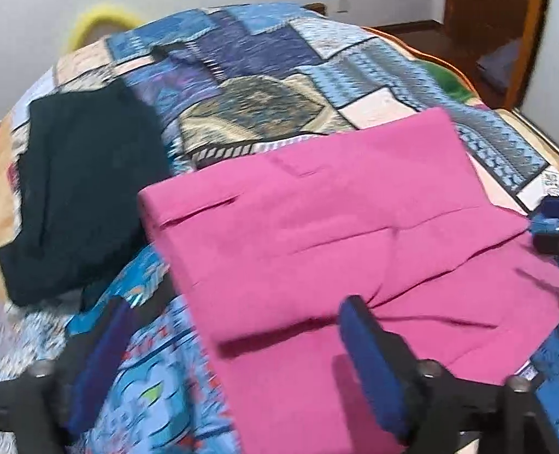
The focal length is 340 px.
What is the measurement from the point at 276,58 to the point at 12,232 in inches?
22.11

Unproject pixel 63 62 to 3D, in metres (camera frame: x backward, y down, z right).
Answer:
(-0.596, -0.388, -0.493)

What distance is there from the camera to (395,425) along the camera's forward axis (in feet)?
0.222

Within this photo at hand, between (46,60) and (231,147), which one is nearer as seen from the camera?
(231,147)

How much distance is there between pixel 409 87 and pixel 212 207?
43.2cm

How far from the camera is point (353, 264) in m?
0.196

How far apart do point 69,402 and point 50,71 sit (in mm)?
816

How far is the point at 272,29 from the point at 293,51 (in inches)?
3.27

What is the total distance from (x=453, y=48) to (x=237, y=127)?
83.15 inches

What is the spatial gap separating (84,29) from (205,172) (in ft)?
4.605

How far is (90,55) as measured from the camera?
59.9 cm

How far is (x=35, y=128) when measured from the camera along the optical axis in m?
0.379

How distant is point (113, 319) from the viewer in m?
0.090

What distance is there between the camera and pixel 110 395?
19.8 cm

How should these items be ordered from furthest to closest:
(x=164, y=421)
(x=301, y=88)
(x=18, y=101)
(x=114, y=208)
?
(x=18, y=101)
(x=301, y=88)
(x=114, y=208)
(x=164, y=421)

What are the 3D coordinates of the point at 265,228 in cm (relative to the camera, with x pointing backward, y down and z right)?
(-20.5, 0.1, -0.9)

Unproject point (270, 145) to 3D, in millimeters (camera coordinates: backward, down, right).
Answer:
(-389, -96, -10)

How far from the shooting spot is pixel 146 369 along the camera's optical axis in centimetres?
20.1

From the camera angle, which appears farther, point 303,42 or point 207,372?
point 303,42

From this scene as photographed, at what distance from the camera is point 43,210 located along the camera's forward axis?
34.4cm

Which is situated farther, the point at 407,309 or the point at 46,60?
the point at 46,60

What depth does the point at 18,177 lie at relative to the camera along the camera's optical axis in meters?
0.405

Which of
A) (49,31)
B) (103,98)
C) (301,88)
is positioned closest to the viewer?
(103,98)
